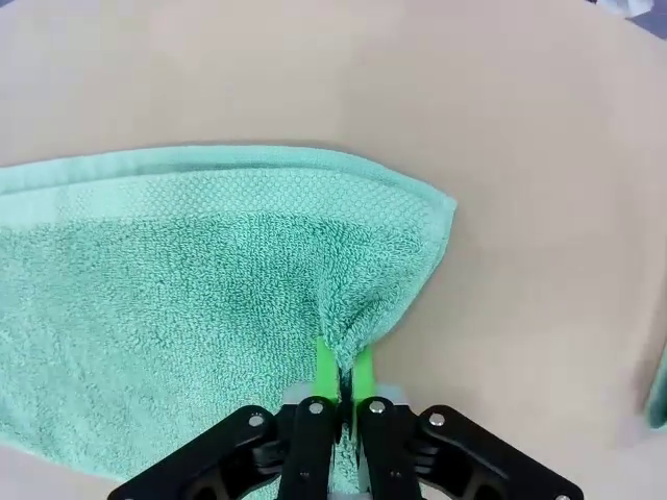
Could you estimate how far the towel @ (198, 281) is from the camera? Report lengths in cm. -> Depth: 14.2 centimetres.
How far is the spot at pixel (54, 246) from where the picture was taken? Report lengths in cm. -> Roughly 13.9 centimetres from the viewpoint.
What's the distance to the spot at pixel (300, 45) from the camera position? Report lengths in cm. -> Roughly 13.5 centimetres from the viewpoint.
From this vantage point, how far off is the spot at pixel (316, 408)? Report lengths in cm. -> 10.1 centimetres, roughly.
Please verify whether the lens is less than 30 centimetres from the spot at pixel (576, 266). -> Yes.
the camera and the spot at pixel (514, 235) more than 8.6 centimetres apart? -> Yes.
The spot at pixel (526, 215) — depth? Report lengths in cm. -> 15.2 centimetres or so.
